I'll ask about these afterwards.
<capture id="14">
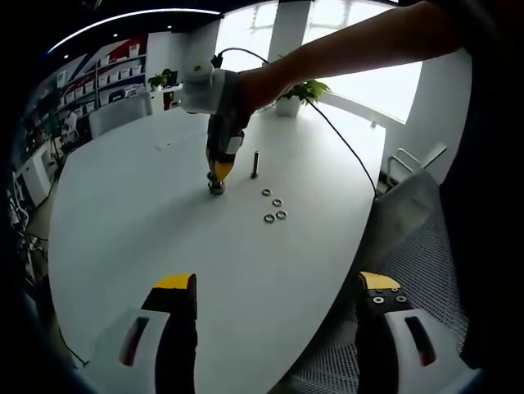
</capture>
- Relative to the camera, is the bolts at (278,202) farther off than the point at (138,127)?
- No.
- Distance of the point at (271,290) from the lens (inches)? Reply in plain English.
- The point at (271,290) sits about 8.0 in away.
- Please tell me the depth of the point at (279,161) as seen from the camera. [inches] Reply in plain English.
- Maybe 17.9 in.
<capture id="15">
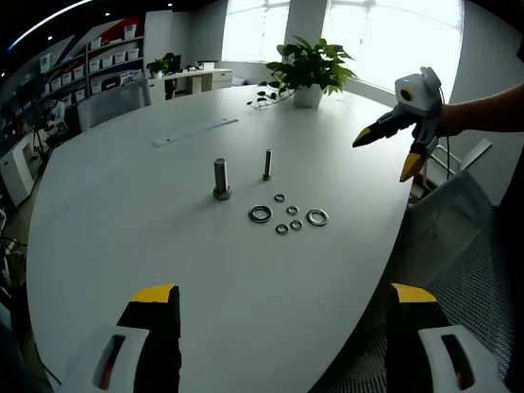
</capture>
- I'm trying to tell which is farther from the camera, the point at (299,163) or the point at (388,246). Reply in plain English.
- the point at (299,163)
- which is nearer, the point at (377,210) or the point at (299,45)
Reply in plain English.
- It's the point at (377,210).
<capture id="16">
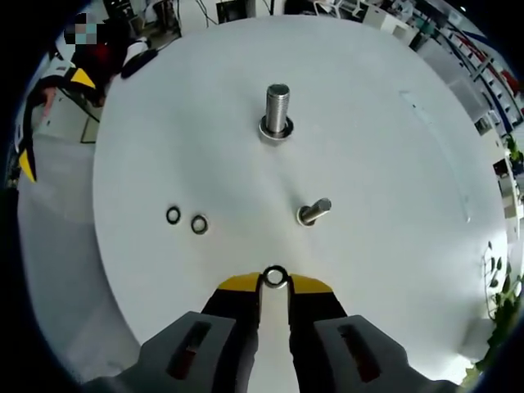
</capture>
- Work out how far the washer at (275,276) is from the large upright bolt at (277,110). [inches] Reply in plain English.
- approx 5.4 in
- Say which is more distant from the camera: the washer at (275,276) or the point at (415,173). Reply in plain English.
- The point at (415,173) is the more distant one.
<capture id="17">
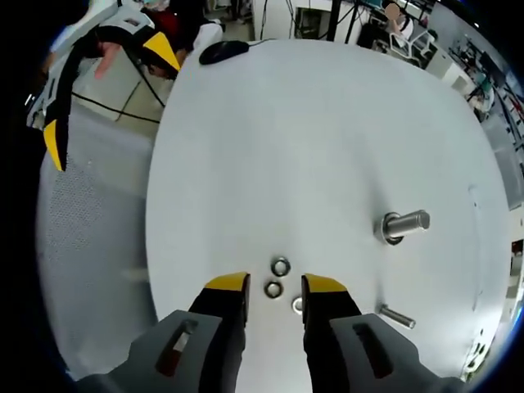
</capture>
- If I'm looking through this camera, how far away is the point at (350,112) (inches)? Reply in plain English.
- The point at (350,112) sits about 8.2 in away.
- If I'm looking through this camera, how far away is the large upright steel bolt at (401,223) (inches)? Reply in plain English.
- The large upright steel bolt at (401,223) sits about 4.8 in away.
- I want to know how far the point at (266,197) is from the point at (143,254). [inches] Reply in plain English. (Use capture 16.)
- My estimate is 6.0 in.
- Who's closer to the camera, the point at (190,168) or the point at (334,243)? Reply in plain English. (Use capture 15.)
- The point at (334,243) sits closer.
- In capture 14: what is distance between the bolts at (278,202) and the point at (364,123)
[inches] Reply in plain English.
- My estimate is 57.3 in.
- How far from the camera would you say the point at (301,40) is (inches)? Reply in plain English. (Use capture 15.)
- Maybe 27.7 in.
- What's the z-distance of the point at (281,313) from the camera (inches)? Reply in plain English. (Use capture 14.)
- The point at (281,313) sits about 7.1 in away.
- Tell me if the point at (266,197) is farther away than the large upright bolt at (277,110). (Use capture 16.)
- Yes.
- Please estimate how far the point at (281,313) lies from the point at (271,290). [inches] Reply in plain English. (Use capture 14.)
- About 1.4 in apart.
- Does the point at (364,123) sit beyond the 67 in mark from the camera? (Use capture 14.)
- No.
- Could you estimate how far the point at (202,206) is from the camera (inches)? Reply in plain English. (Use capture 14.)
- 11.6 in from the camera.
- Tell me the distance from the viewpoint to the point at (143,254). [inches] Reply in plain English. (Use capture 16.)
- Looks like 5.9 in.
